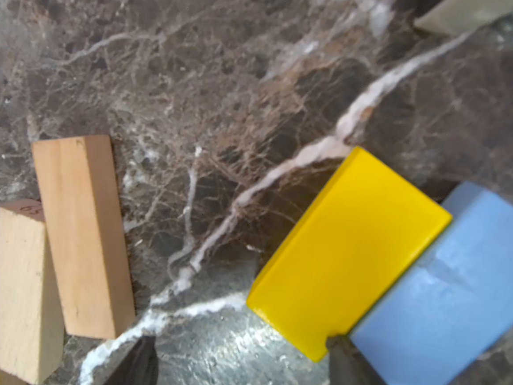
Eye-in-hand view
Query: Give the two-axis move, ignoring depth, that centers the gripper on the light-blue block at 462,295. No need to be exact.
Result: right by 60 mm, up by 26 mm
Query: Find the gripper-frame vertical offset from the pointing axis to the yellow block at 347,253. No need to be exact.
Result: up by 31 mm
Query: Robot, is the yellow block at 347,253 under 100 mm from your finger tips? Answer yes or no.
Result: yes
